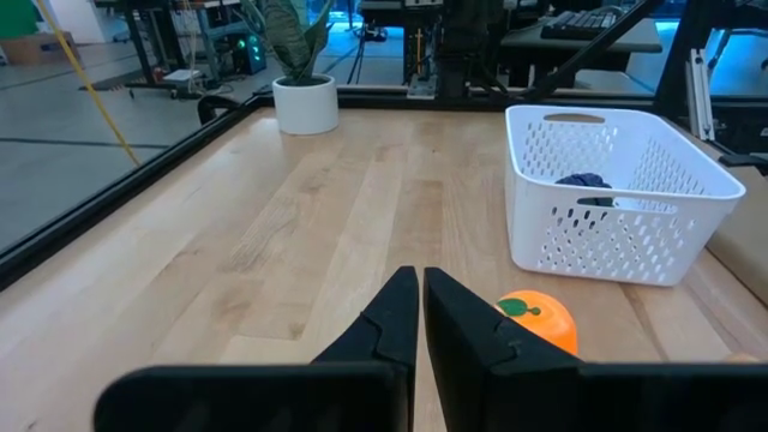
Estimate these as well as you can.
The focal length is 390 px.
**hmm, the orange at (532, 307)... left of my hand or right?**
right

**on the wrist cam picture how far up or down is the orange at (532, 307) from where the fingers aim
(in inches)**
2.8 inches down

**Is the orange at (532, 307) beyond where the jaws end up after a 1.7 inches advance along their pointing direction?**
yep

